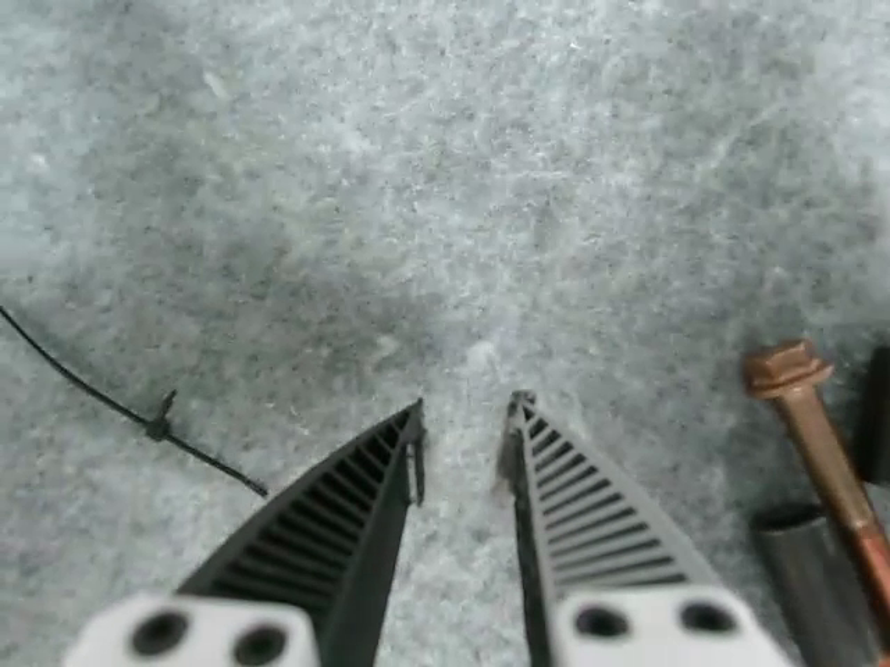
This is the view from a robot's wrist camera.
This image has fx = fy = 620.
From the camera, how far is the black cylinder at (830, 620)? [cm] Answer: It's about 14.1 centimetres away.
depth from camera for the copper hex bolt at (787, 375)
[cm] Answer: Somewhere near 15.0 centimetres.
